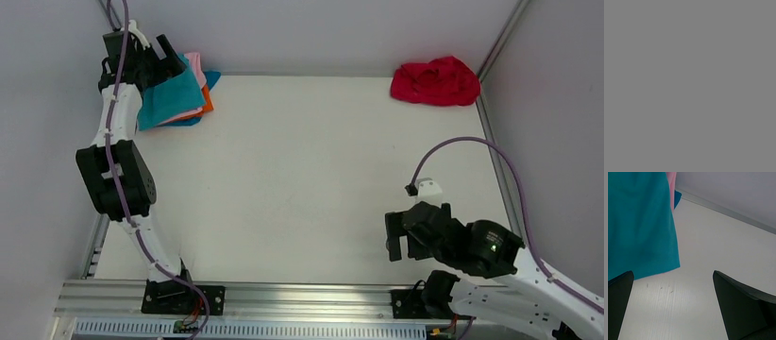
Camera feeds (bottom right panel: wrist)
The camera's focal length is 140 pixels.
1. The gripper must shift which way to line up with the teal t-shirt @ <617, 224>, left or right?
left
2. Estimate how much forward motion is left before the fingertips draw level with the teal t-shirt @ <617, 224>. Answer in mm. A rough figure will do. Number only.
92
